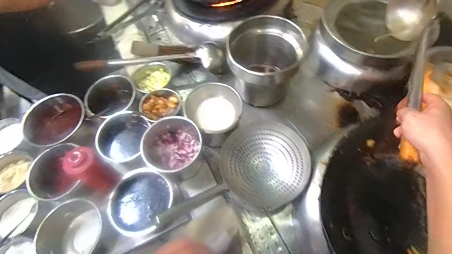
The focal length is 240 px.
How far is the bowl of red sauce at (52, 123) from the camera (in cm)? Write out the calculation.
Edges: (22, 119), (84, 119)
True span ~ 18.7 cm
Span in pixels = 84 - 22 = 62 px
Depth = focal length * true span / span in pixels = 240 * 18.7 / 62 = 72.4 cm
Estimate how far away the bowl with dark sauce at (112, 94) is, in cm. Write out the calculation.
Edges: (84, 97), (135, 97)
True span ~ 16.2 cm
Span in pixels = 135 - 84 = 51 px
Depth = focal length * true span / span in pixels = 240 * 16.2 / 51 = 76.2 cm
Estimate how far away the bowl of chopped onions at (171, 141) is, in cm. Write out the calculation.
Edges: (140, 145), (202, 145)
True span ~ 17.1 cm
Span in pixels = 202 - 140 = 62 px
Depth = focal length * true span / span in pixels = 240 * 17.1 / 62 = 66.2 cm
